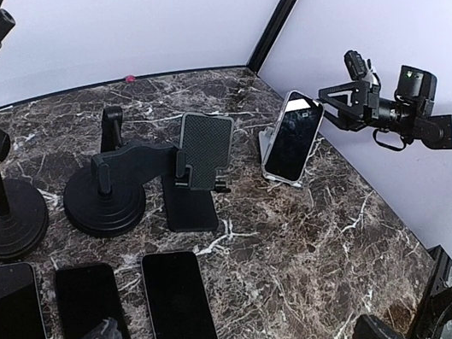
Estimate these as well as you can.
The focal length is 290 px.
With sorted(objs, key=lambda o: o.x), would the black round-based stand at 110,215 appear after or before a detection at the image's centre column? before
To bring the black round-based stand at 110,215 to the middle of the view, should the viewport pan right or left? left
